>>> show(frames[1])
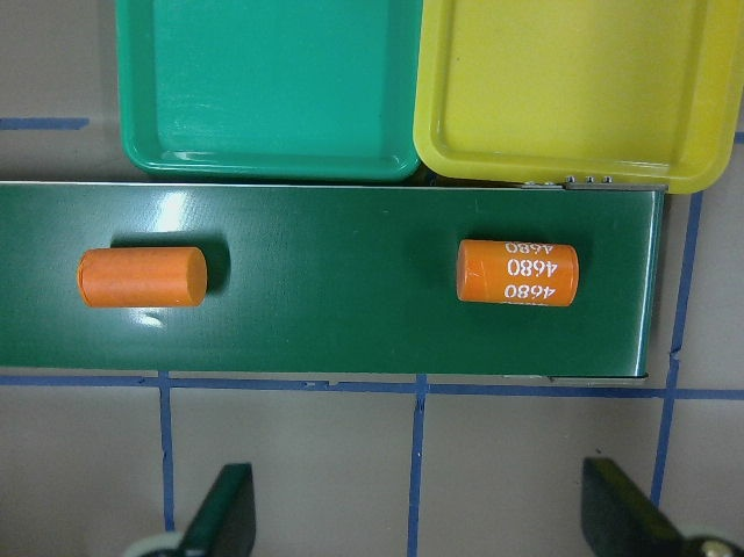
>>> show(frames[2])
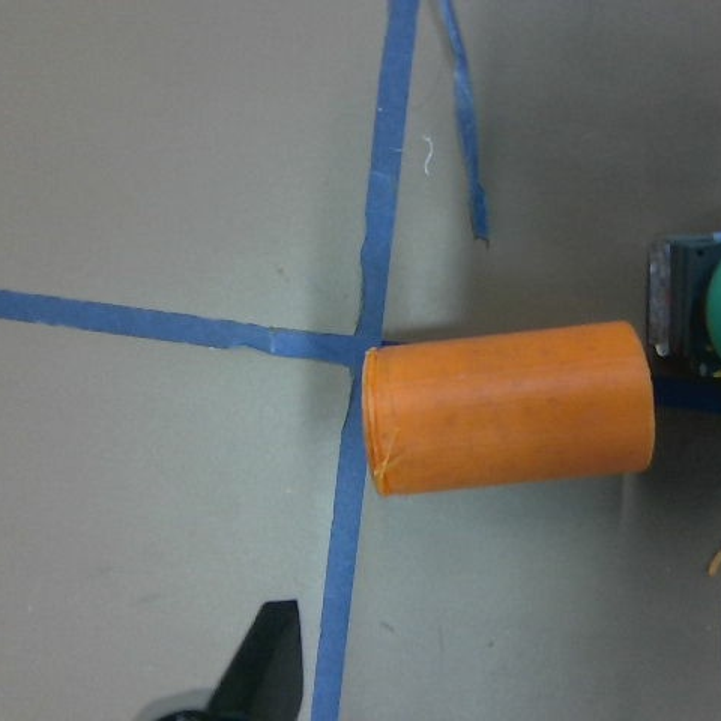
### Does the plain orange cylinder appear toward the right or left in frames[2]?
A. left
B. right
B.

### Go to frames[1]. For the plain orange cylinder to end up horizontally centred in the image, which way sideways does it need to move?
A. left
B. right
B.

